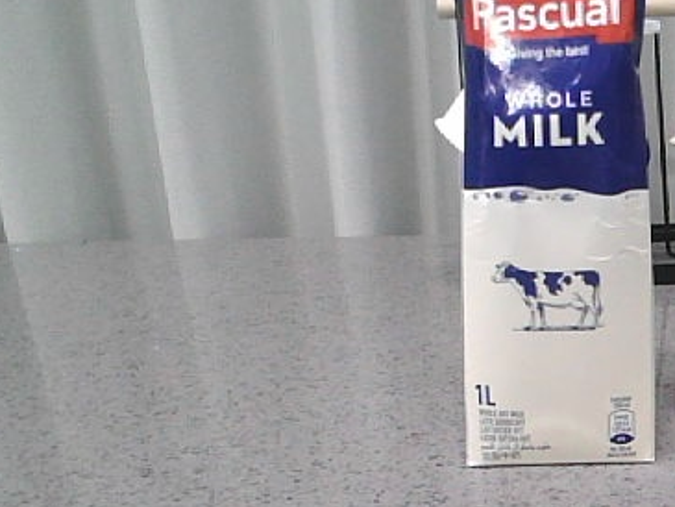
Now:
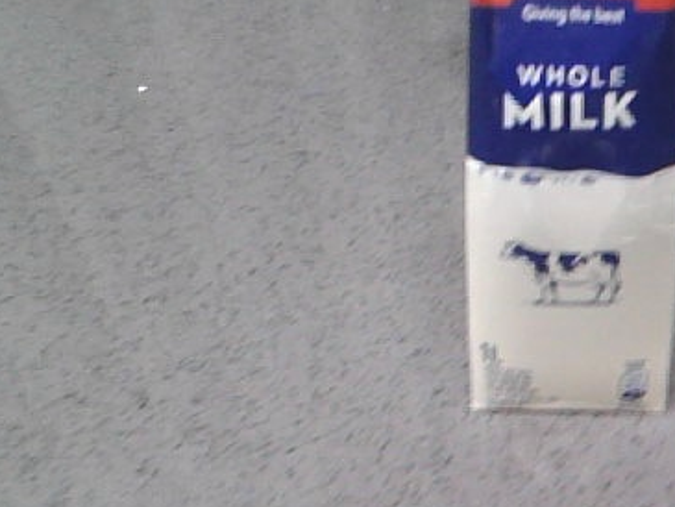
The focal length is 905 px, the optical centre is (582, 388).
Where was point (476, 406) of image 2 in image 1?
[471, 462]
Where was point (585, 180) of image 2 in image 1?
[564, 198]
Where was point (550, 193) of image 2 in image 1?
[534, 210]
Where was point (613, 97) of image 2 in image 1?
[583, 117]
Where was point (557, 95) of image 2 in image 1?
[537, 116]
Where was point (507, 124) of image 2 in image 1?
[497, 144]
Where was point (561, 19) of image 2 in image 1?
[539, 56]
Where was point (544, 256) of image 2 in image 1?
[532, 275]
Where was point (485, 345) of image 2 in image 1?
[479, 387]
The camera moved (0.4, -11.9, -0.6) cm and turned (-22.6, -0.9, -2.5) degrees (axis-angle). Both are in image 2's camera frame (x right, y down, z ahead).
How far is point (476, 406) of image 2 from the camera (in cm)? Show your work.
Match in image 1: (471, 462)
Lens distortion: small
With the camera's turn undone = (471, 462) rotated by (22.6, 0.9, 2.5) degrees = (485, 91)
Disparity in y = 91 - 406 = -315 px
Pixels from centre = 91 - 388 = -297 px
Depth = (focal length * move down - pixels from centre * move ahead) / disparity = (905 * (-11.9) - (-297) * (-0.6)) / (-315) = (-10769.5 - 178.2) / (-315) = -10947.7 / (-315) = 34.8 cm
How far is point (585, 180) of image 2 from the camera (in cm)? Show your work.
Match in image 1: (564, 198)
Lens distortion: small
With the camera's turn undone = (564, 198) rotated by (22.6, 0.9, 2.5) degrees = (595, -233)
Disparity in y = -233 - 180 = -413 px
Pixels from centre = -233 - 388 = -621 px
Depth = (focal length * move down - pixels from centre * move ahead) / disparity = (905 * (-11.9) - (-621) * (-0.6)) / (-413) = (-10769.5 - 372.6) / (-413) = -11142.1 / (-413) = 27.0 cm
